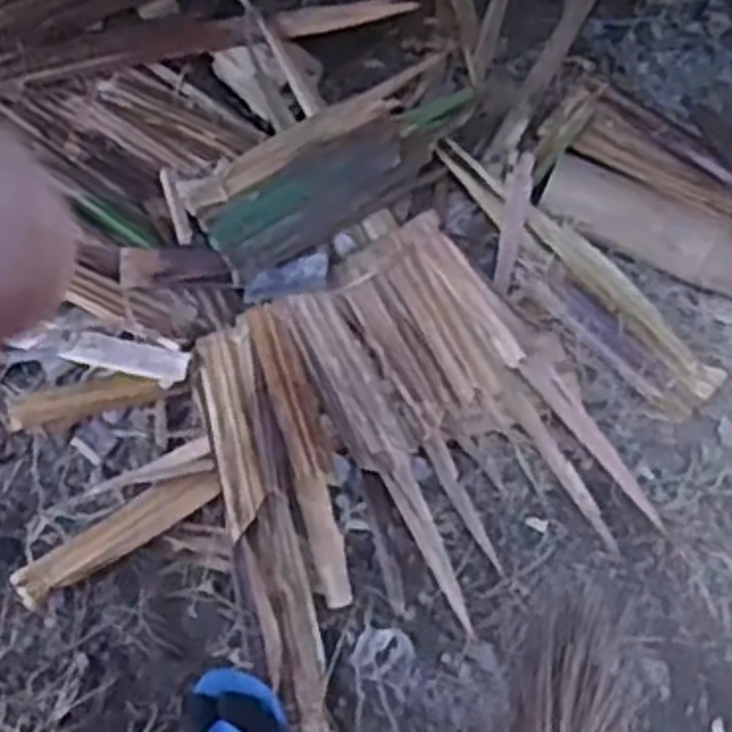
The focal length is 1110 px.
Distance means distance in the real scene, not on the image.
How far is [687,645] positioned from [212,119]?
935mm

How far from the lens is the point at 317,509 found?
1.314m

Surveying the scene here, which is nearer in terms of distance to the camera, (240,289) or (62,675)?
(62,675)

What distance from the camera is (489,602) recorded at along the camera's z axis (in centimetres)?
135.9

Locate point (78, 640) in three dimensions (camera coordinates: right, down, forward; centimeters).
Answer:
(-33.7, 32.1, 129.3)

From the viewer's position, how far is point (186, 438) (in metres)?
1.411

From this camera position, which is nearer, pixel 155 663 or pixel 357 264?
pixel 155 663

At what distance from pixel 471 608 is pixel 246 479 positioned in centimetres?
31.4

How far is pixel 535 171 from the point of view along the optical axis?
60.21 inches

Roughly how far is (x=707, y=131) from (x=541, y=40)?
28.6 centimetres

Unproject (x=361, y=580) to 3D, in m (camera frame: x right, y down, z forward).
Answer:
(-0.007, 0.263, 1.376)

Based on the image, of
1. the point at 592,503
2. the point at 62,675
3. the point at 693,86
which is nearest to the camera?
the point at 62,675

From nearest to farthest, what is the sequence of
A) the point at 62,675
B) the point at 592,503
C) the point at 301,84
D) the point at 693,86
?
the point at 62,675 < the point at 592,503 < the point at 301,84 < the point at 693,86

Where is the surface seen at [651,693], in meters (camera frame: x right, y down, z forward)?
(0.333, 0.383, 1.332)

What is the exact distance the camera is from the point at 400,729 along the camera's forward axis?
1308 millimetres

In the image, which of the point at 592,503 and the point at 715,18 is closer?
the point at 592,503

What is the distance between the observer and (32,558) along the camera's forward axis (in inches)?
51.71

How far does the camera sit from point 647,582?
137.5cm

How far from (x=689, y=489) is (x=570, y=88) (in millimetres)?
625

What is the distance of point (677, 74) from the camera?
1.718 meters

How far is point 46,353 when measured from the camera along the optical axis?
1.415 m

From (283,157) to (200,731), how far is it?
28.89 inches

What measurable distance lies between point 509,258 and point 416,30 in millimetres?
411
